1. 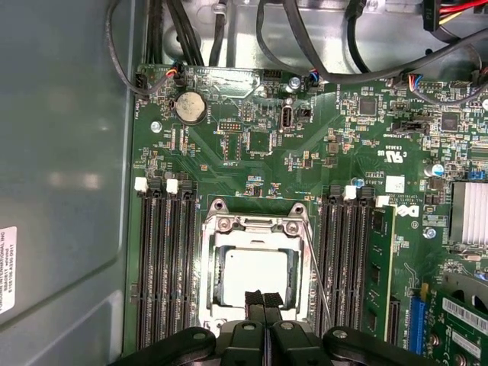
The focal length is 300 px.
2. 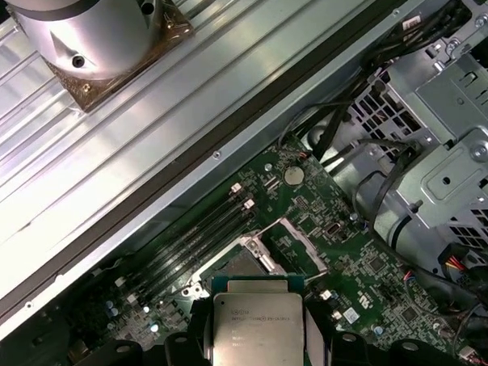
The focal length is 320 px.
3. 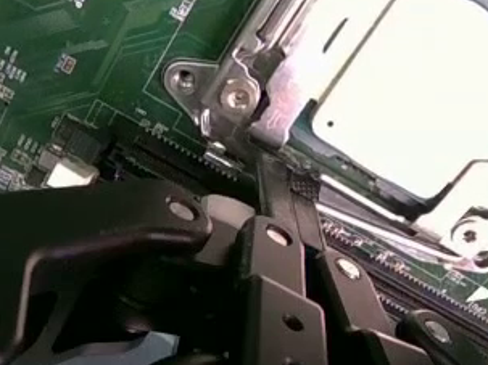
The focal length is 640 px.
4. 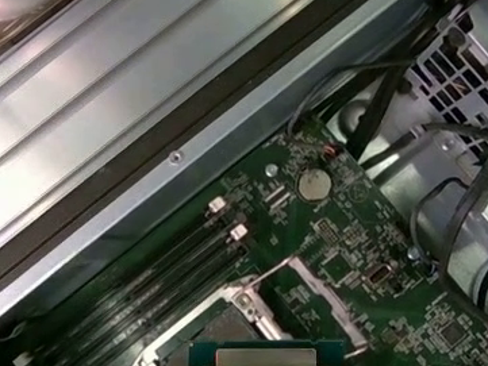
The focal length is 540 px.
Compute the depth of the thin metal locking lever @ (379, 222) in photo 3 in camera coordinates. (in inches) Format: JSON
{"answer_in": 6.6}
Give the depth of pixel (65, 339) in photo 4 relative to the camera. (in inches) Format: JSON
{"answer_in": 12.7}
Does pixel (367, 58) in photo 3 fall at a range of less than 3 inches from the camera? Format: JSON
{"answer": false}
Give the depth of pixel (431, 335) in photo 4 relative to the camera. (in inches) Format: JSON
{"answer_in": 12.7}
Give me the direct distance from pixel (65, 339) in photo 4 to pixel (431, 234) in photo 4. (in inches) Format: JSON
{"answer_in": 9.3}
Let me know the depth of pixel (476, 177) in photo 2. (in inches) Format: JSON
{"answer_in": 9.8}
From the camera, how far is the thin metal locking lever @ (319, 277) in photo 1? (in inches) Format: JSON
{"answer_in": 8.2}
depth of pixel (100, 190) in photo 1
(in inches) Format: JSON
{"answer_in": 6.9}
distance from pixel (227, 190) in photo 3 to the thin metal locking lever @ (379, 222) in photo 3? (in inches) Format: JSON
{"answer_in": 1.6}
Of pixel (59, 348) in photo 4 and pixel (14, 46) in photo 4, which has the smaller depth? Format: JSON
{"answer": "pixel (59, 348) in photo 4"}
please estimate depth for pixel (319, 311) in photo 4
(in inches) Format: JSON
{"answer_in": 12.8}
